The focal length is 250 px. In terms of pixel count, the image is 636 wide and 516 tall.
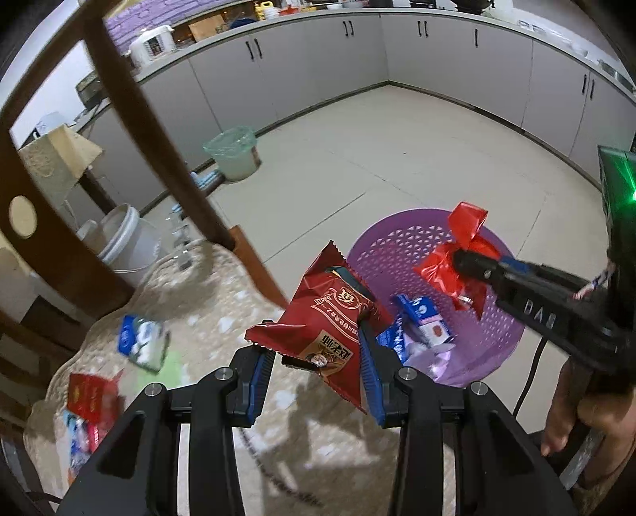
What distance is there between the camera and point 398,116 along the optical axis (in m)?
1.289

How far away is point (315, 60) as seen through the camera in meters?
1.243

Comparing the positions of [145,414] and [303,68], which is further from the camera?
[303,68]

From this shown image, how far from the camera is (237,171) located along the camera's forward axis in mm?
1130

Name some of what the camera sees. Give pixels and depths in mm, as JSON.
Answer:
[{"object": "blue packet", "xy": [140, 343], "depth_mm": 214}, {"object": "dark red snack bag", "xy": [326, 321], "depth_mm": 103}, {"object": "white bucket", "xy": [119, 242], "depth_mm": 618}, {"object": "red wrapper", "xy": [441, 266], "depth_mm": 163}, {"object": "quilted seat", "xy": [222, 318], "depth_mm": 233}]

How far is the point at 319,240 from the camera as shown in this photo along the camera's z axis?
2.786 ft

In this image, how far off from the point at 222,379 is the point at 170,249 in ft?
3.737

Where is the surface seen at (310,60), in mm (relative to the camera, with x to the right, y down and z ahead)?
(-42, -1369, 1225)

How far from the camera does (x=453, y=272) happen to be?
0.512ft

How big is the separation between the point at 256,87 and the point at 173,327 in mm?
1503

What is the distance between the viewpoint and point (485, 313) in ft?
0.921

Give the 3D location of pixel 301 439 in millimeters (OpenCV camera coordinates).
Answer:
(-12, 139, 156)

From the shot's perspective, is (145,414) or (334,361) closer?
(145,414)

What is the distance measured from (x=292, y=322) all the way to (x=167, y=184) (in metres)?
0.198

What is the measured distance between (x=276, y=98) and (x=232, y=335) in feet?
5.231

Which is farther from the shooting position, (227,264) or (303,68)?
(303,68)

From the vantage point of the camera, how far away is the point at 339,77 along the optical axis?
1438 millimetres

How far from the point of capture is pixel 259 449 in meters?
0.156
